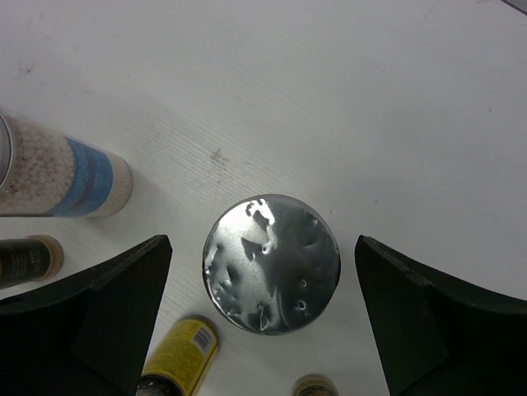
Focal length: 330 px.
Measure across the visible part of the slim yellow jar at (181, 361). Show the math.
Physical size ~ 3.8 cm
Edge pixels: (156, 349), (206, 374)
Apparent size = sqrt((206 - 156)**2 + (374 - 349)**2) = 56 px
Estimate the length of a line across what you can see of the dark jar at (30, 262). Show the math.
Physical size ~ 3.4 cm
Edge pixels: (27, 238), (33, 280)
Apparent size = sqrt((33 - 27)**2 + (280 - 238)**2) = 42 px
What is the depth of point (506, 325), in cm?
5.4
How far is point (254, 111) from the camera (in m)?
0.284
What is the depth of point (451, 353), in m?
0.070
